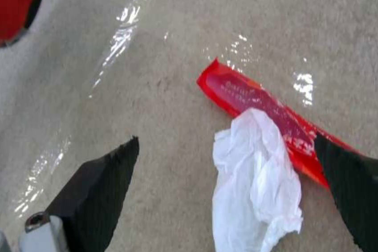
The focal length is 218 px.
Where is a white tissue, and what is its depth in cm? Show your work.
Pixel: (254, 190)
Edges: (213, 193), (301, 189)
Size in the image = sqrt((301 - 213)^2 + (193 - 189)^2) = 88 px
Real size ≈ 7.7 cm
Distance from the camera = focal length * real size / size in the image = 218 * 7.7 / 88 = 19.1 cm
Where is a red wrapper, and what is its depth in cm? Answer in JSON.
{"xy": [281, 119], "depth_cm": 20.8}
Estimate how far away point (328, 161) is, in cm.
11.3
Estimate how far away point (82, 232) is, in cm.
7.3
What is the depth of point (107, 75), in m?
0.324
